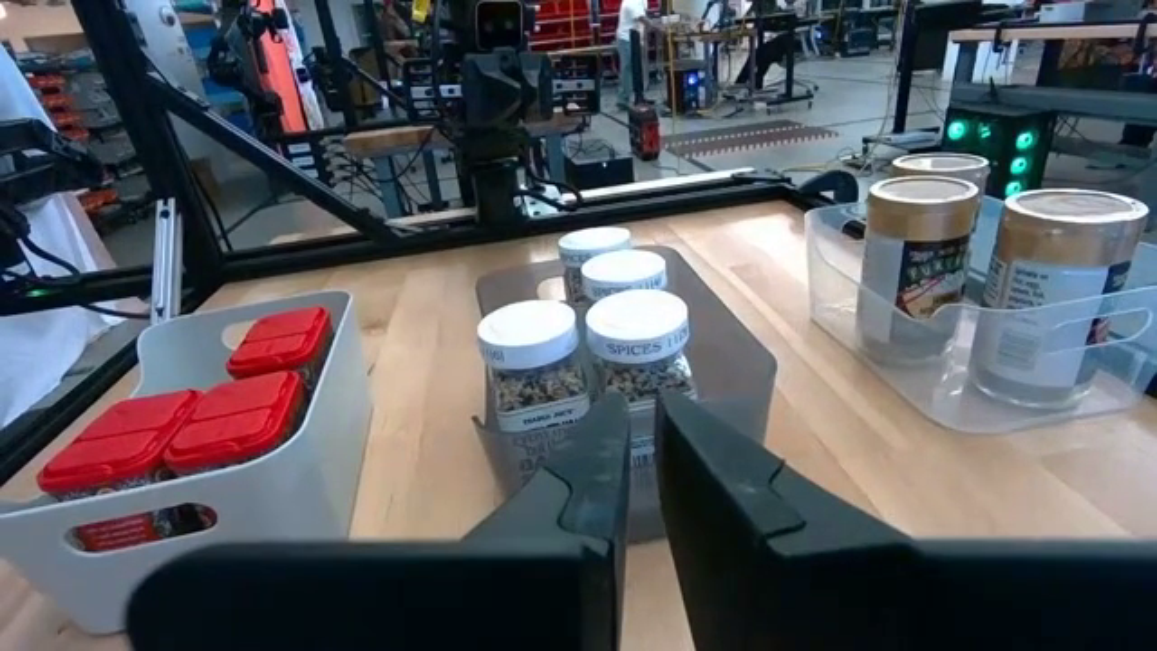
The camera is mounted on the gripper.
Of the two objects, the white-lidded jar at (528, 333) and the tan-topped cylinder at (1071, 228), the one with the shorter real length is the white-lidded jar.
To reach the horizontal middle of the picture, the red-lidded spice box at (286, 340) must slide right.
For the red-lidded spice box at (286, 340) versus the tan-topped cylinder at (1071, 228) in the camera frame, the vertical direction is down.
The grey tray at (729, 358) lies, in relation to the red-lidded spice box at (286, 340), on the right side of it in the image.
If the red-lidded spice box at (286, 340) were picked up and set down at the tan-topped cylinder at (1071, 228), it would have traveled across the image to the right.
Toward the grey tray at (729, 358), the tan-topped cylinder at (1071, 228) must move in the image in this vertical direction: down.
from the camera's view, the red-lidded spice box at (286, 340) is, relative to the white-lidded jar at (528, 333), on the left.
